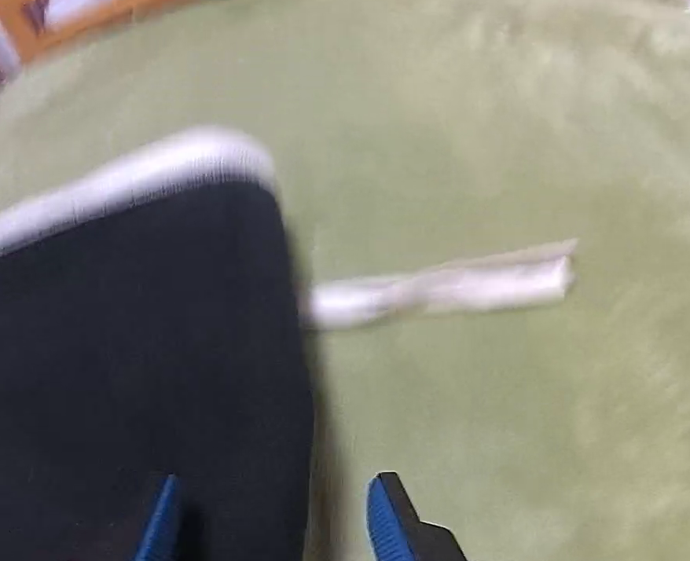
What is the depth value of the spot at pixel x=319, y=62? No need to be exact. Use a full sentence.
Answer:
The spot at pixel x=319, y=62 has a depth from the camera of 52 centimeters.
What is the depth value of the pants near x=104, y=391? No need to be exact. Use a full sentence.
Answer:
The pants near x=104, y=391 have a depth from the camera of 18 centimeters.
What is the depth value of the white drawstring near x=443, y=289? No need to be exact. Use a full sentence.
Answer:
The white drawstring near x=443, y=289 has a depth from the camera of 26 centimeters.
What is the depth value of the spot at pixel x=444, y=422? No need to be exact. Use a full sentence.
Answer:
The spot at pixel x=444, y=422 has a depth from the camera of 20 centimeters.
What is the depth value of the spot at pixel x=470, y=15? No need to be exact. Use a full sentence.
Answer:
The spot at pixel x=470, y=15 has a depth from the camera of 58 centimeters.
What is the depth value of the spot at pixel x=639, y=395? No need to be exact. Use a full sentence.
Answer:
The spot at pixel x=639, y=395 has a depth from the camera of 19 centimeters.
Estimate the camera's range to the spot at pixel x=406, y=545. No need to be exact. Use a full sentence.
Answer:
The scene depth at the spot at pixel x=406, y=545 is 8 centimeters.
